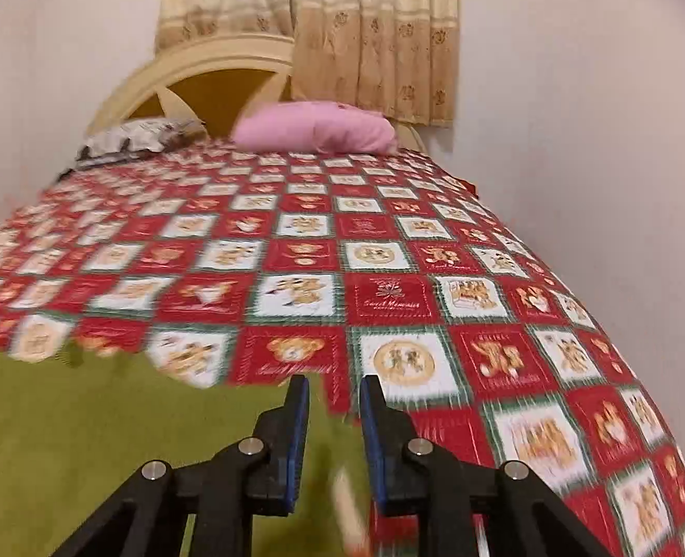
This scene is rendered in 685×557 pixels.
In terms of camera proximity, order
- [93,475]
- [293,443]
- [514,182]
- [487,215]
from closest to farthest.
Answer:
1. [293,443]
2. [93,475]
3. [487,215]
4. [514,182]

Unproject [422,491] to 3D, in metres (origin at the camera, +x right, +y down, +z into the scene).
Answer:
(0.020, 0.049, 0.062)

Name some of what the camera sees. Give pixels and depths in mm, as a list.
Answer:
- headboard (203, 84): 1152 mm
- cloth (94, 428): 150 mm
- pink pillow (318, 128): 899 mm

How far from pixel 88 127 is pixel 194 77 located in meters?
0.649

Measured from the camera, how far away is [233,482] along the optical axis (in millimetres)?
58

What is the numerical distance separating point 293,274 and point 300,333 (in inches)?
3.65

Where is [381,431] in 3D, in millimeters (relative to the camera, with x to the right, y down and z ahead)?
(11, 43, 83)

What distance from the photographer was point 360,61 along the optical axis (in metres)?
1.162

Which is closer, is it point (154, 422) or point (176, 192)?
point (154, 422)

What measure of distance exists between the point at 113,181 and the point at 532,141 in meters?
1.883

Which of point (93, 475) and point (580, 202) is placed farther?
point (580, 202)

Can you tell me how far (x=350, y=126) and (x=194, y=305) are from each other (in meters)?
0.823

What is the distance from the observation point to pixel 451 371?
23.7 cm

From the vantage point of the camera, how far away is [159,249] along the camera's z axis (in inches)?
14.86

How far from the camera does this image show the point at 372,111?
1.277m

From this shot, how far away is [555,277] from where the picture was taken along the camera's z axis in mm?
431

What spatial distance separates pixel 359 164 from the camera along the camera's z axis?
84.0cm

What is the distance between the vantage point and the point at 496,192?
159.6 cm
